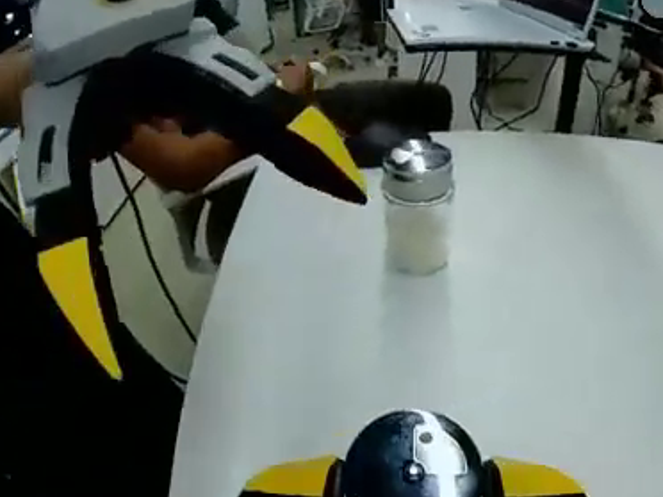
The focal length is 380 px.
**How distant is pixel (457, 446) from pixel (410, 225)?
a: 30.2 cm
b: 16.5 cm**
b: 16.5 cm

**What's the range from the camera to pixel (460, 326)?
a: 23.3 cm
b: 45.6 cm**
a: 23.3 cm

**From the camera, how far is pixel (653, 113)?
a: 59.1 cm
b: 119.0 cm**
b: 119.0 cm

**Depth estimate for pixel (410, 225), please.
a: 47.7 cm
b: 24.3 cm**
b: 24.3 cm

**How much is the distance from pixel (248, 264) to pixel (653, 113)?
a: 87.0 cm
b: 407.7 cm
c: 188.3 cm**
c: 188.3 cm

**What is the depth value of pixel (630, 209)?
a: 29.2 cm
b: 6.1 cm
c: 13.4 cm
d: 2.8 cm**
a: 29.2 cm

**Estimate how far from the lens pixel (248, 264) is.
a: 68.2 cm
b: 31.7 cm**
b: 31.7 cm

